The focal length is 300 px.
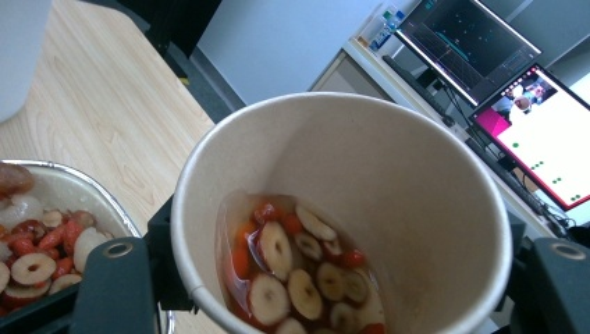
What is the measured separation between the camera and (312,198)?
12.7 cm

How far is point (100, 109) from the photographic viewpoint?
394 mm

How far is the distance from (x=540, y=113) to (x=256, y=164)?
1.70 m

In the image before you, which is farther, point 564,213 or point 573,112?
point 564,213

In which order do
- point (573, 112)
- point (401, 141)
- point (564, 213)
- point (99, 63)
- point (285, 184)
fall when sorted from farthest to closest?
1. point (564, 213)
2. point (573, 112)
3. point (99, 63)
4. point (285, 184)
5. point (401, 141)

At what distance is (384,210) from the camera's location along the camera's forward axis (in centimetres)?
11.3

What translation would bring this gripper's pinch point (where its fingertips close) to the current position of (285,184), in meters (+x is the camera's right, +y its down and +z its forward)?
(-0.012, 0.000, 0.007)

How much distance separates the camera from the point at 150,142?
41.1 centimetres

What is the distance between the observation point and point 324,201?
0.421 ft

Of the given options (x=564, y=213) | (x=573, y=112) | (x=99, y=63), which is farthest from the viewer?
(x=564, y=213)

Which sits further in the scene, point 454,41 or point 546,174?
point 454,41

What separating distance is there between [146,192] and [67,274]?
0.23 m

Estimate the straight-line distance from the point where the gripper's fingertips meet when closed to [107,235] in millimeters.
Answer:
141

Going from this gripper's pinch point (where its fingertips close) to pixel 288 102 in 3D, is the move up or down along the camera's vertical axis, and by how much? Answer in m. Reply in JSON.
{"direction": "up", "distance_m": 0.027}

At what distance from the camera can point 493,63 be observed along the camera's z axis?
145.3cm

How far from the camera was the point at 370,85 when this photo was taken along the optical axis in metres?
1.40

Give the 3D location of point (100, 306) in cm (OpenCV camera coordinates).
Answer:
(-3.3, 2.4, 5.1)

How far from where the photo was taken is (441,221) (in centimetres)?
8.8

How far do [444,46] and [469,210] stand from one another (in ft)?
5.75

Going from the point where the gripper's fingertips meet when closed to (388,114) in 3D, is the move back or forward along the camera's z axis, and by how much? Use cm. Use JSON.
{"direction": "back", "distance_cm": 1.8}

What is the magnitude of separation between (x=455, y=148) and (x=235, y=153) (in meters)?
0.06

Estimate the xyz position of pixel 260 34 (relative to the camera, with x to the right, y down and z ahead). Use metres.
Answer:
(-0.176, -0.705, 1.600)

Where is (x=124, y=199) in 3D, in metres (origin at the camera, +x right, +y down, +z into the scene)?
(-0.187, 0.036, 0.331)

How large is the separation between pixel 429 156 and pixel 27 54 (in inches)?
13.91

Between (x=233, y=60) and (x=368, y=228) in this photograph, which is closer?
(x=368, y=228)

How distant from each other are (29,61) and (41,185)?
187 millimetres

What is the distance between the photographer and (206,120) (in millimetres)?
522
